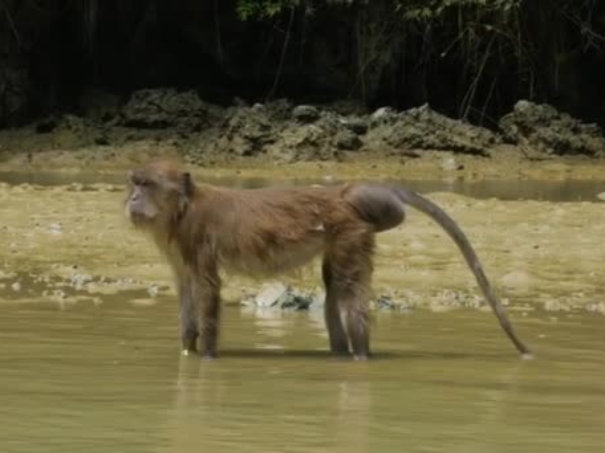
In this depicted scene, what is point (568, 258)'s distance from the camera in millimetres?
11850

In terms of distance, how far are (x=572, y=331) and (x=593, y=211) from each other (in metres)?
5.96

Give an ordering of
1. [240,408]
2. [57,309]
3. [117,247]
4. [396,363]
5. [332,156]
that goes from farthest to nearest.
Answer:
[332,156], [117,247], [57,309], [396,363], [240,408]

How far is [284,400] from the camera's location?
638 centimetres

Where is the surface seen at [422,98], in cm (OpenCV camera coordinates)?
(171, -183, 2351)

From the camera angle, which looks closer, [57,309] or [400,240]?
[57,309]

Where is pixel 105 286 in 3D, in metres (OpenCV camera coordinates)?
(-1.23, 0.38, 10.22)

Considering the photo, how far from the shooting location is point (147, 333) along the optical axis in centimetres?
848

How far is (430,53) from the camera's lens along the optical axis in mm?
23116

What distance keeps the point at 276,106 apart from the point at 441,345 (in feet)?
44.7

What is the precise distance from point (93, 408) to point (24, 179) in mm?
12377

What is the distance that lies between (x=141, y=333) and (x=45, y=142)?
1337cm

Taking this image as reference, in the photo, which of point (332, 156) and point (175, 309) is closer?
point (175, 309)

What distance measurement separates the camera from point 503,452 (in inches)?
211

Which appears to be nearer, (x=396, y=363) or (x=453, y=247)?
(x=396, y=363)

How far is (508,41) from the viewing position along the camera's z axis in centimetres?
2219

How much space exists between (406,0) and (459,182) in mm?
4301

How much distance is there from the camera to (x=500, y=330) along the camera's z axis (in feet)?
29.0

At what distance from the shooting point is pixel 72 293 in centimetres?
993

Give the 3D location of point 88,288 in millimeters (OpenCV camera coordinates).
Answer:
(-1320, 380, 10119)

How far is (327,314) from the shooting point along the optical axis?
8096 mm

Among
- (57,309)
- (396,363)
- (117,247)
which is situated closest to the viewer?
(396,363)

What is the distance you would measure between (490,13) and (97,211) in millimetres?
9331
